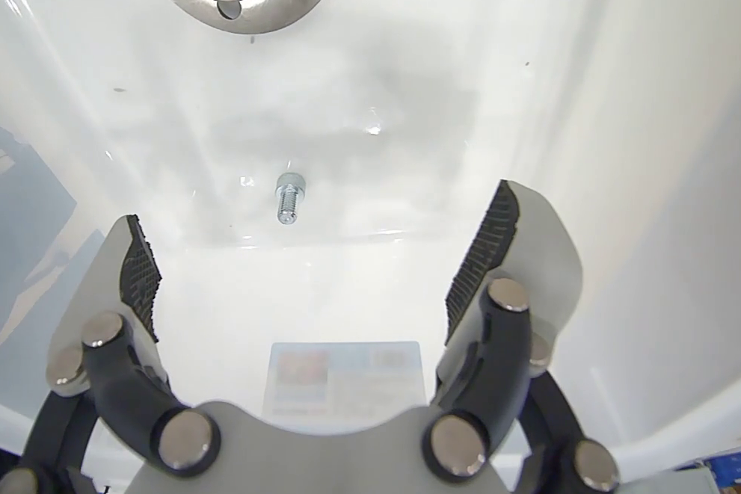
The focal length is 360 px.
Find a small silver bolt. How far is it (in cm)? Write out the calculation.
Location: (286, 205)
Edges: (285, 224), (292, 172)
Apparent span = √((292 - 285)² + (224 - 172)²) = 52 px
True span ≈ 2.3 cm
Depth = focal length × true span / apparent span = 360 × 2.3 / 52 = 15.9 cm
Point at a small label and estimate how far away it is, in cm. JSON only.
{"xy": [344, 375], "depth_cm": 13.9}
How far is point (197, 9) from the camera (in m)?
0.102
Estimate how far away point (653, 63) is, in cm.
11.2
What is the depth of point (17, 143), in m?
0.143
